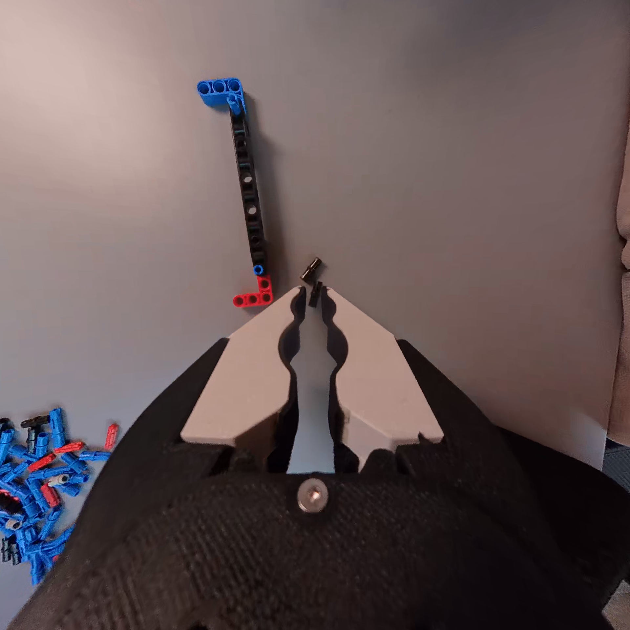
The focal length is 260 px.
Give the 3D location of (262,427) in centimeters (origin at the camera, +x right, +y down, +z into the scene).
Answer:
(-1.3, 2.8, 6.7)

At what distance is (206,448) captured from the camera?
0.204 ft

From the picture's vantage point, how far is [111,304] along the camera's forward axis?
0.518 ft

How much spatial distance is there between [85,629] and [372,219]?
0.17 m

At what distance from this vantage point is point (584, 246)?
0.553 ft

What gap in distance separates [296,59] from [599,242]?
0.707 ft

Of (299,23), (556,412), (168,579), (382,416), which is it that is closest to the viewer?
(168,579)

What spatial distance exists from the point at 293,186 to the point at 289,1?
0.09 metres

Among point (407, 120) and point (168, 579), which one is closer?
point (168, 579)

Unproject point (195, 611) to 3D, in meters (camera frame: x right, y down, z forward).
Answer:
(-0.017, 0.042, 0.038)

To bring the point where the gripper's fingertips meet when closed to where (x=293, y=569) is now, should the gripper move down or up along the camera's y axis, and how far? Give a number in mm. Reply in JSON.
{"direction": "down", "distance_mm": 54}

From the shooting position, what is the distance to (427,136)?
154mm

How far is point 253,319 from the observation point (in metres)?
0.11

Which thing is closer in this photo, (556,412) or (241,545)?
(241,545)

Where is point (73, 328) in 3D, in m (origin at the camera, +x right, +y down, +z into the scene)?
(-0.145, 0.008, 0.158)

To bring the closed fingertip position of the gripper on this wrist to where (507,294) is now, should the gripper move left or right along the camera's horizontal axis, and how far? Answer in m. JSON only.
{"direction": "right", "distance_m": 0.124}

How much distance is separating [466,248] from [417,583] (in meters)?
0.17

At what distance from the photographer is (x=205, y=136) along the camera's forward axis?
0.15 m

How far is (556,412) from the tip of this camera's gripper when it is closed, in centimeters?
19.0

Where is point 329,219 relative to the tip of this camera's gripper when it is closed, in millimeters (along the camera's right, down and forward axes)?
(9, -43, 6)

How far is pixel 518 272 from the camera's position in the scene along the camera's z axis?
0.17m

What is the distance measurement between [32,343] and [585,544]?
373mm

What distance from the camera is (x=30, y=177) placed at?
0.14 meters

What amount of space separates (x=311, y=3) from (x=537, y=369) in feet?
0.84

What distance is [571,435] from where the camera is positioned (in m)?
0.19

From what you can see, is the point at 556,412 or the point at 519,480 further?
the point at 556,412

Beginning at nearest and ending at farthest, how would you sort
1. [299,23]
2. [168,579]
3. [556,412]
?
[168,579] → [299,23] → [556,412]
